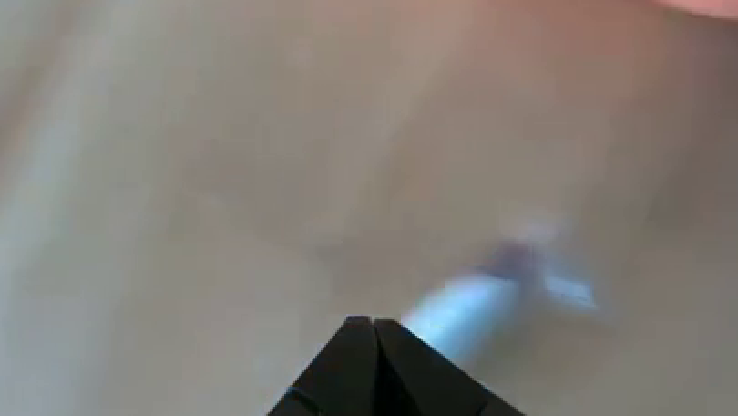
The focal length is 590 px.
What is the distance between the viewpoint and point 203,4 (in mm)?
155

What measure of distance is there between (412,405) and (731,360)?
115 mm

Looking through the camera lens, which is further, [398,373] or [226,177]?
[226,177]

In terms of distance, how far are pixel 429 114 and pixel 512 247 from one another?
40 mm

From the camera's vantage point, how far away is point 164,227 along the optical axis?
153 millimetres

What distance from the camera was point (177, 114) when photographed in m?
0.154

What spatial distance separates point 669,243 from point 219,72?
12.2cm

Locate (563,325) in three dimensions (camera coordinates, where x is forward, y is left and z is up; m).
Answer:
(0.151, -0.049, -0.030)

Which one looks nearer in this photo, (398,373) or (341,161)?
(398,373)

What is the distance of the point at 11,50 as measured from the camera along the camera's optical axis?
15.5cm

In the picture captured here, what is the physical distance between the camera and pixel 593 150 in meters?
0.153

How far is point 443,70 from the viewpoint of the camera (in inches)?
6.06

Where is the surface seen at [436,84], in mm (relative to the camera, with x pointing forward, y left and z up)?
(154, -17, 31)

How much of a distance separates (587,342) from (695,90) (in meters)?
0.067

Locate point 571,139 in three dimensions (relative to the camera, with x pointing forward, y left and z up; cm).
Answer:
(15.3, -5.0, 1.7)

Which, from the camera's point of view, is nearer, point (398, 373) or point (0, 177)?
point (398, 373)

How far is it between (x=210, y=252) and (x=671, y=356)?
0.120 meters

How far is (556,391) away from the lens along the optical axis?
0.150 m

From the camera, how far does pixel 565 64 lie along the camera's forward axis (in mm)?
154

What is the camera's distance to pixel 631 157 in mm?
153

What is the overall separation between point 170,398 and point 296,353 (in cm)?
3.6
